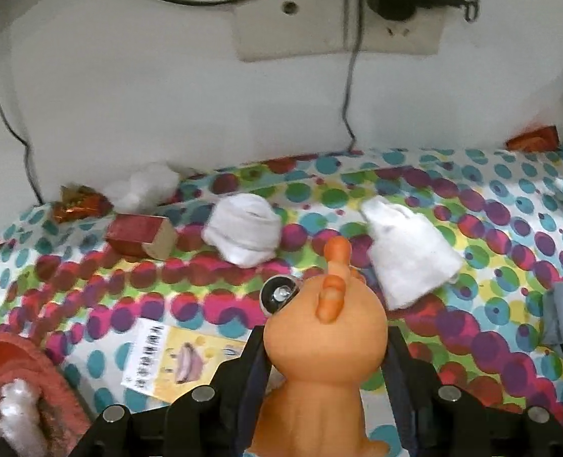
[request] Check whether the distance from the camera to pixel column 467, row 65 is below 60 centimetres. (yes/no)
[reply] Yes.
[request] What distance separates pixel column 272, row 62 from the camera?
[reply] 23.6 centimetres.
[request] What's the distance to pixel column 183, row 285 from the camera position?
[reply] 24.6 centimetres.
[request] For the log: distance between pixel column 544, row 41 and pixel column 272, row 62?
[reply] 28.1 centimetres.
